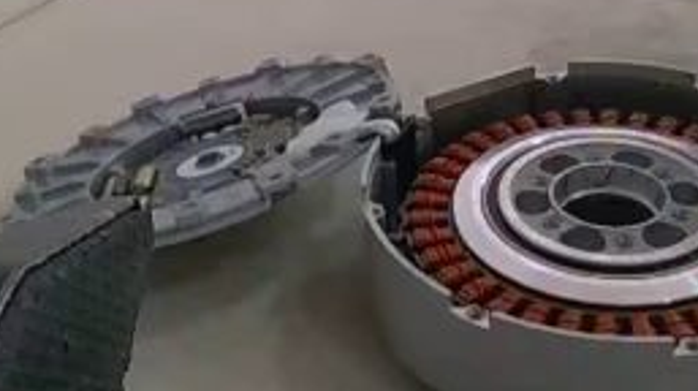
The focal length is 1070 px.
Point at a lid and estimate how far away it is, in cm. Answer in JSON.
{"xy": [218, 150], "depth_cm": 24.5}
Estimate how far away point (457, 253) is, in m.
0.192
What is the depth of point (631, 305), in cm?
17.6
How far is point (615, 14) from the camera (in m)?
0.332
